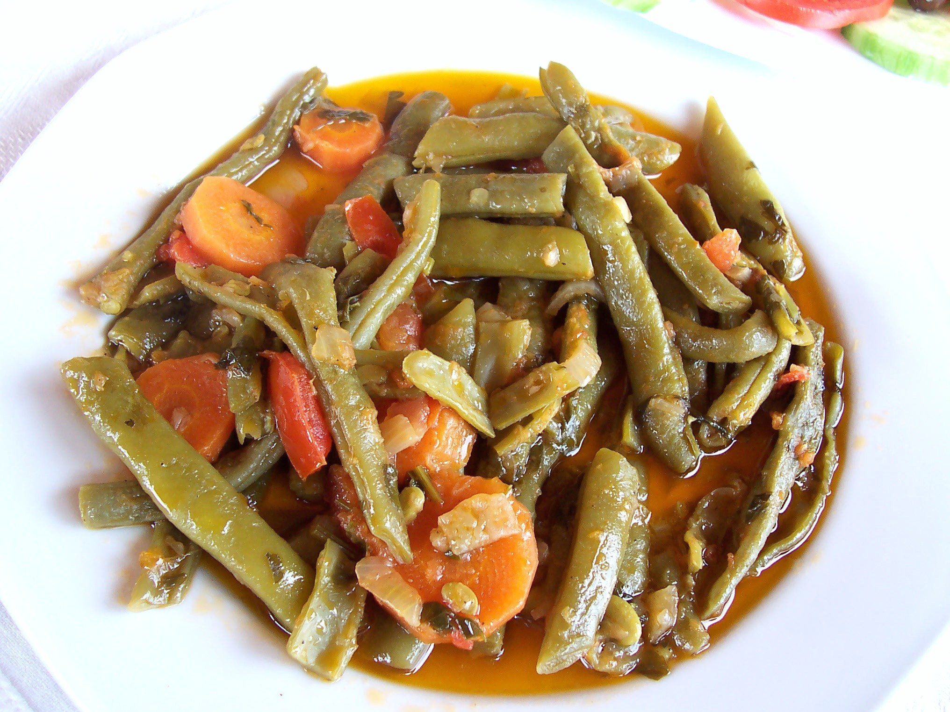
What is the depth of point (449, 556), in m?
0.202
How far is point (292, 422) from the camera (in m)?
0.214
